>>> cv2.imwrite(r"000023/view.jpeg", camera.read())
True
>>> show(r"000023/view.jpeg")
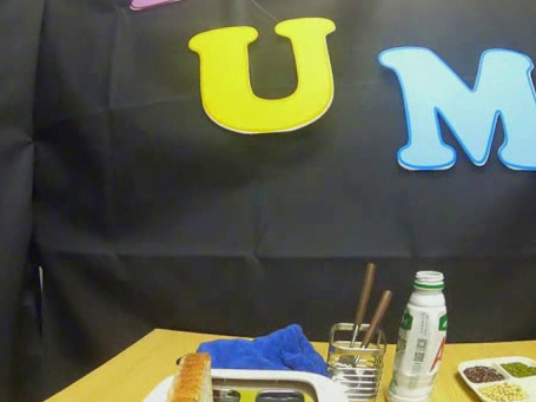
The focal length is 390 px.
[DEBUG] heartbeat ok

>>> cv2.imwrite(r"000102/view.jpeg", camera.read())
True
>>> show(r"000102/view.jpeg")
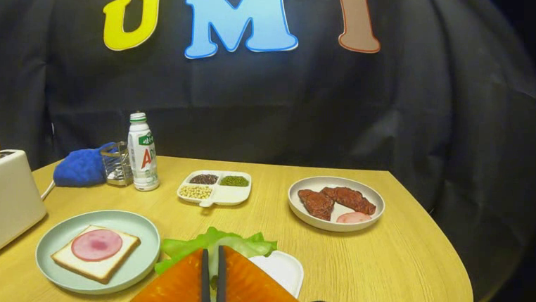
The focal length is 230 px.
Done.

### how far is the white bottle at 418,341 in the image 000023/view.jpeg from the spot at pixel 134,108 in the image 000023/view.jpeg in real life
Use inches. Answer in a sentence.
Measured in 3D, the distance from the spot at pixel 134,108 in the image 000023/view.jpeg to the white bottle at 418,341 in the image 000023/view.jpeg is 30.1in.

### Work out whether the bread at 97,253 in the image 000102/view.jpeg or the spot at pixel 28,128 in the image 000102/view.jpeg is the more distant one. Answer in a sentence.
As for the bread at 97,253 in the image 000102/view.jpeg and the spot at pixel 28,128 in the image 000102/view.jpeg, the farther away is the spot at pixel 28,128 in the image 000102/view.jpeg.

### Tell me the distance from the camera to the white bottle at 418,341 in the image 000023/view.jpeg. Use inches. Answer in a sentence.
The camera is separated from the white bottle at 418,341 in the image 000023/view.jpeg by 17.0in.

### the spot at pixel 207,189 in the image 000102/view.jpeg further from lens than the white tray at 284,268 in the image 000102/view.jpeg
Yes.

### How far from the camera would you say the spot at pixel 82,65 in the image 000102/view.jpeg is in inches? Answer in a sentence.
The distance from the camera to the spot at pixel 82,65 in the image 000102/view.jpeg is 26.9in.

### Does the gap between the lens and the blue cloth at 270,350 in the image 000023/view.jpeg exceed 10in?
Yes.

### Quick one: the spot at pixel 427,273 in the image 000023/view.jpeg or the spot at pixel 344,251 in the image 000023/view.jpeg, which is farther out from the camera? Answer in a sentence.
Comparing the spot at pixel 344,251 in the image 000023/view.jpeg with the spot at pixel 427,273 in the image 000023/view.jpeg, the object at greater depth is the spot at pixel 344,251 in the image 000023/view.jpeg.

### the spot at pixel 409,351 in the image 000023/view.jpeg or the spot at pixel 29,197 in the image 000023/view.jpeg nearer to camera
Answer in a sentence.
Of the spot at pixel 29,197 in the image 000023/view.jpeg and the spot at pixel 409,351 in the image 000023/view.jpeg, the one nearer the lens is the spot at pixel 409,351 in the image 000023/view.jpeg.

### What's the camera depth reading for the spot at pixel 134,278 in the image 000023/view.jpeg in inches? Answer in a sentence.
The distance between the lens and the spot at pixel 134,278 in the image 000023/view.jpeg is 31.7in.

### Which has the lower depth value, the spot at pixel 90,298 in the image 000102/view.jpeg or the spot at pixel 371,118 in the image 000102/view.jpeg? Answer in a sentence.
Between the spot at pixel 90,298 in the image 000102/view.jpeg and the spot at pixel 371,118 in the image 000102/view.jpeg, the one closer to the camera is the spot at pixel 90,298 in the image 000102/view.jpeg.

